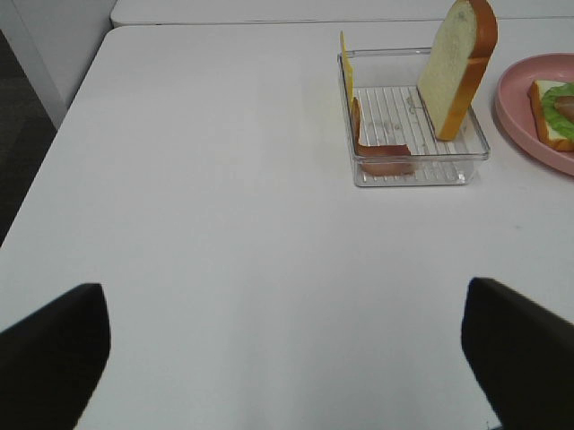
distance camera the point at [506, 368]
Looks like 102 mm.
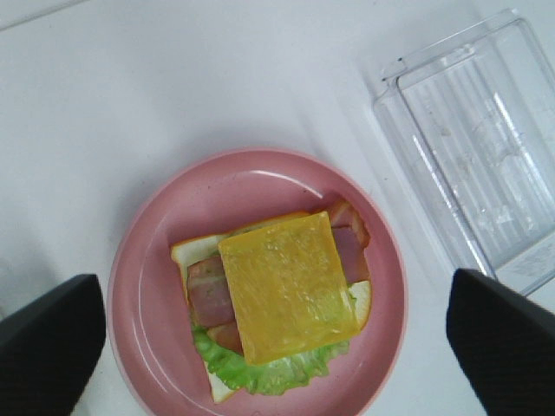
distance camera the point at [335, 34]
Looks like 358 mm.
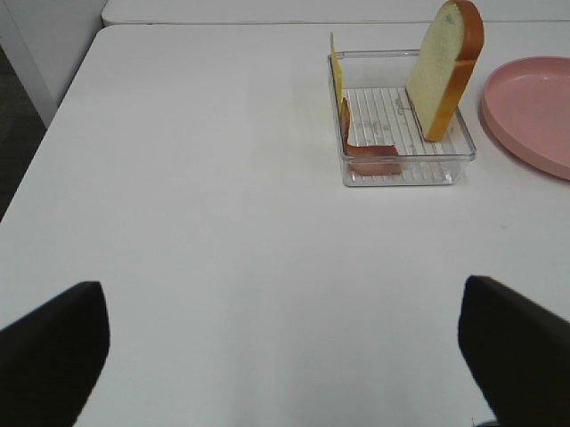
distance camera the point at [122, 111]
Looks like 547 mm.
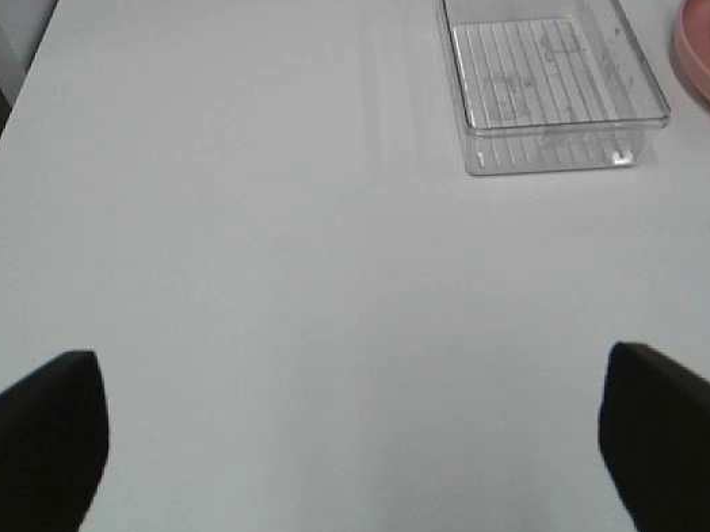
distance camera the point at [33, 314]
Looks like 412 mm.
